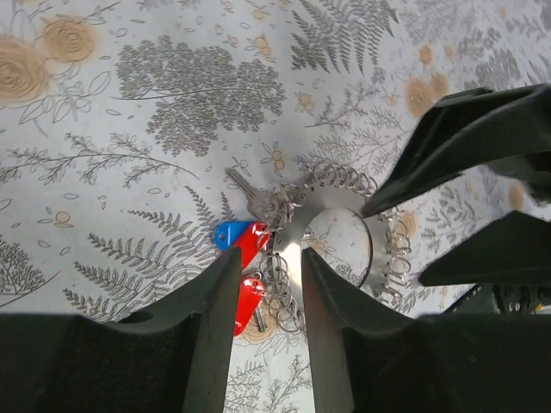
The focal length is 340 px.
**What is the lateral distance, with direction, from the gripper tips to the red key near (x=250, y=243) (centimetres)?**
left 1.7 centimeters

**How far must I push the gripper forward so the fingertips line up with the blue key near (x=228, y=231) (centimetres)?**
roughly 6.9 centimeters

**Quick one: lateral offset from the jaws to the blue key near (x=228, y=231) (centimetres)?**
left 3.3 centimeters

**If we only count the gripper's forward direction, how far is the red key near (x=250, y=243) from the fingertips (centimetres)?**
roughly 6.5 centimeters

